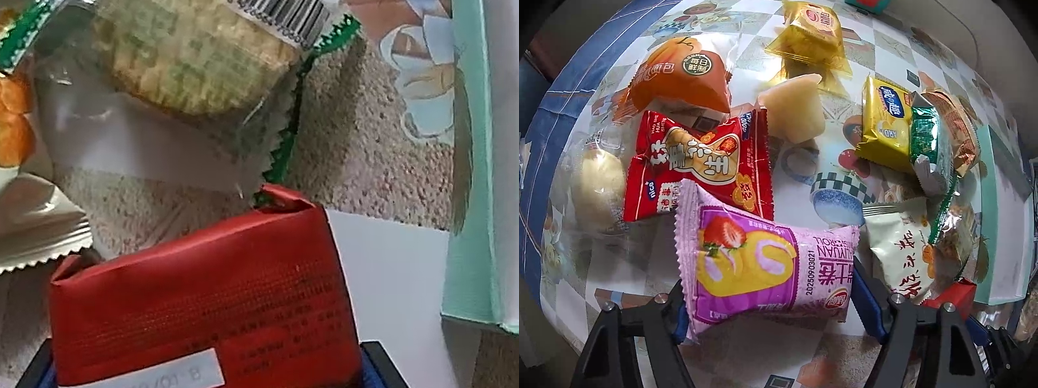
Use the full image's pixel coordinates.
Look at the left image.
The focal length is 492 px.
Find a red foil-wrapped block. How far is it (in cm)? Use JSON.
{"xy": [205, 325], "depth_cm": 9.7}
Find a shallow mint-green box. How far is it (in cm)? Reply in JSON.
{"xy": [468, 102], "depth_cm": 10.9}
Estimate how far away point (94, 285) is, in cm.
9.8
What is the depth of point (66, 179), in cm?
13.1
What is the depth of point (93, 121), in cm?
13.2
